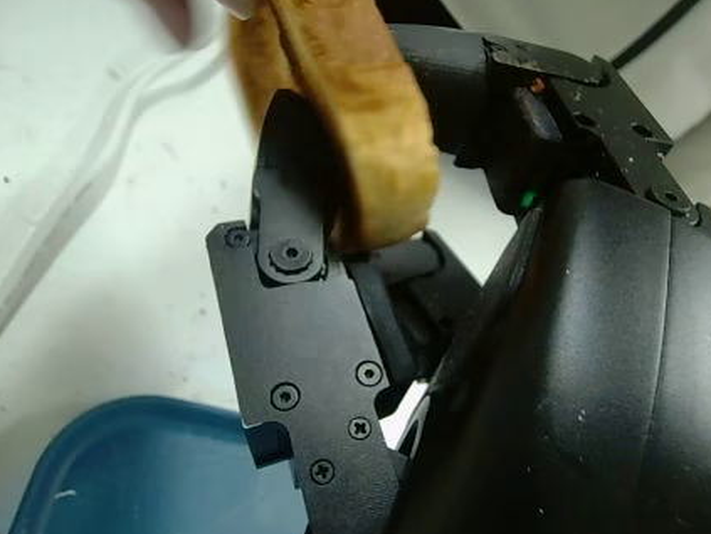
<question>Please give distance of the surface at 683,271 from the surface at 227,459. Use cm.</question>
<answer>around 19.3cm</answer>
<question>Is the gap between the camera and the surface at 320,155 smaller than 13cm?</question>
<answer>yes</answer>
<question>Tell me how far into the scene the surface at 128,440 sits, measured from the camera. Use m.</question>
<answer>around 0.197m</answer>
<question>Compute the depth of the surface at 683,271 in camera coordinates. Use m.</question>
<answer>around 0.066m</answer>
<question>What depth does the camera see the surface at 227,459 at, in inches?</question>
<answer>around 8.3in</answer>
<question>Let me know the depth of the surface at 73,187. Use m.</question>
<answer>around 0.246m</answer>
